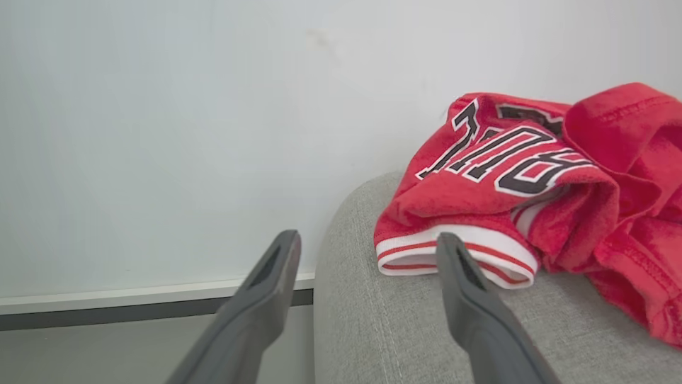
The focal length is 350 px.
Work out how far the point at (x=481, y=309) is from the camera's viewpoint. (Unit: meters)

Approx. 0.072 m.

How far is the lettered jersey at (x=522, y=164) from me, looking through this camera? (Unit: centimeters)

Approx. 16.8 cm.

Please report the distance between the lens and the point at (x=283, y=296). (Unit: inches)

Approx. 3.5 in.

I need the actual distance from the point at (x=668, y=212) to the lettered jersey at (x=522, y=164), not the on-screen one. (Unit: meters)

Approx. 0.101 m.

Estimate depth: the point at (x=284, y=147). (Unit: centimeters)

Approx. 46.1 cm.

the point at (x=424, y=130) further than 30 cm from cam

Yes.

